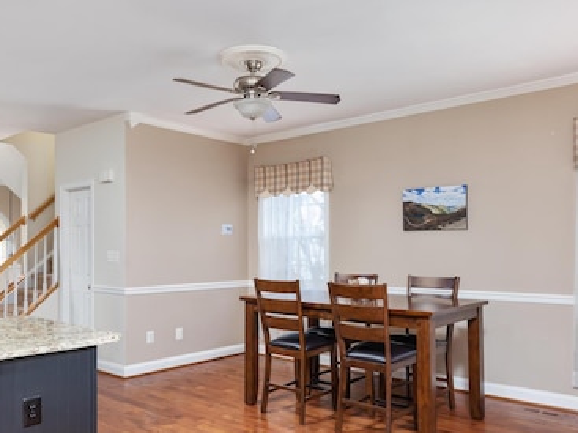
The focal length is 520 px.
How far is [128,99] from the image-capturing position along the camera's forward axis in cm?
458

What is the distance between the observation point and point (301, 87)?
4.35m

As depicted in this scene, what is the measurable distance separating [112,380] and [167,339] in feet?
2.36

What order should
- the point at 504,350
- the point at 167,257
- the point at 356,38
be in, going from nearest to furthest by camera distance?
the point at 356,38 → the point at 504,350 → the point at 167,257

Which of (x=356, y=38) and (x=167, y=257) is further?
(x=167, y=257)

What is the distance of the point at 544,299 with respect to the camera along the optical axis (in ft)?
14.1

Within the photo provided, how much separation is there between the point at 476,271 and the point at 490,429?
1.43m

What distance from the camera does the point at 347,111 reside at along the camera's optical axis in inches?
202

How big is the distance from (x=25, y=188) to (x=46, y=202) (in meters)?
0.75

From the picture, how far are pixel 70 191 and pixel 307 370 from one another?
3241mm

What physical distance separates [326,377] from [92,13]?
3.62 meters

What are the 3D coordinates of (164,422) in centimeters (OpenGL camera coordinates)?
(-88, -146, -350)

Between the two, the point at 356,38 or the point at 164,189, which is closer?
the point at 356,38

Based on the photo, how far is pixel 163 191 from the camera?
17.2ft

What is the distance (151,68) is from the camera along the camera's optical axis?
3827mm

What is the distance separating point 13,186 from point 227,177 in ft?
12.0

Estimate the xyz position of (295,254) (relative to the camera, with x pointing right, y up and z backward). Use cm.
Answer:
(5, -43, -577)

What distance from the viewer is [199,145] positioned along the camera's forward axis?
18.6 ft

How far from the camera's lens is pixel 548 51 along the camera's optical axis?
12.5ft

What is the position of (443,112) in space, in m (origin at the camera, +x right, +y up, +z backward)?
(1.33, 0.89, -4.90)

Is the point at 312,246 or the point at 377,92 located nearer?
the point at 377,92

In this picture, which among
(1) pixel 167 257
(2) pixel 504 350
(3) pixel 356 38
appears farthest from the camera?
(1) pixel 167 257

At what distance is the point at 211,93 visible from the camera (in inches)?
177
